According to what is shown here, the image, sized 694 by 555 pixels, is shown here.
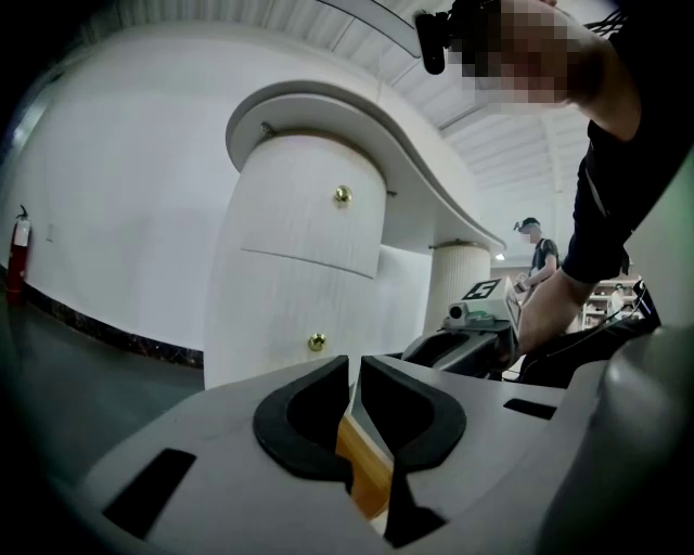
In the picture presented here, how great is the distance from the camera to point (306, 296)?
219mm

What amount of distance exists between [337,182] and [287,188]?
3.06 inches

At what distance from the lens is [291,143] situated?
8.88 inches

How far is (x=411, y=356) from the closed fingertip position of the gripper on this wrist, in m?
0.11

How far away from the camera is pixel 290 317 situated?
0.690 feet

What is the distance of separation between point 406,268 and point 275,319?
95.1 cm

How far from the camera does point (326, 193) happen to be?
23.2cm

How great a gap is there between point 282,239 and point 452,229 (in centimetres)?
55.2

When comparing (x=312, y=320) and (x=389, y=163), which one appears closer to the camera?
(x=312, y=320)

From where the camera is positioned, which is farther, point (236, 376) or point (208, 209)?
point (208, 209)

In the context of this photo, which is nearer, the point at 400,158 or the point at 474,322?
the point at 474,322

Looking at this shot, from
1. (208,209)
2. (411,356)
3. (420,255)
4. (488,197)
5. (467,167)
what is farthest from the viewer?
(488,197)

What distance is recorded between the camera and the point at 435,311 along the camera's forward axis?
2.166 ft

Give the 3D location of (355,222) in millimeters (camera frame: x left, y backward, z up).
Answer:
(-7, -258, 87)

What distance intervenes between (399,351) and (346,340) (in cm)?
91.0

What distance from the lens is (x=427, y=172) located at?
31.1 centimetres

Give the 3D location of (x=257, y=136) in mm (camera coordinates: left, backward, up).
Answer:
(191, -247, 288)

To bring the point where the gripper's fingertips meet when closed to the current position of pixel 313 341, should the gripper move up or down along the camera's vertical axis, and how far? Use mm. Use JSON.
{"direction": "down", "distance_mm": 38}

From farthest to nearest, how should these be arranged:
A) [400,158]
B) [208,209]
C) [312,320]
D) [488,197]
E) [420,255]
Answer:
[488,197]
[420,255]
[208,209]
[400,158]
[312,320]

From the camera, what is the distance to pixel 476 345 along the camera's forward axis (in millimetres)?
136

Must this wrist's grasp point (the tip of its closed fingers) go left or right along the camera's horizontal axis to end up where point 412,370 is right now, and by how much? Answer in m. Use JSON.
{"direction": "right", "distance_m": 0.027}

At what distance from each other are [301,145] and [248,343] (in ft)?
1.05

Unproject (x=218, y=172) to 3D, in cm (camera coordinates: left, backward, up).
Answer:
(56.2, -51.4, 44.1)

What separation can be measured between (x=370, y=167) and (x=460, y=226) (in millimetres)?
384

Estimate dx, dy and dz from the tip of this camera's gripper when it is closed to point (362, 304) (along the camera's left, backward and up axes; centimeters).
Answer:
(-1.3, -17.0, 0.5)

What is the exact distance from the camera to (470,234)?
516 mm

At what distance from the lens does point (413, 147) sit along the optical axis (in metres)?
0.26
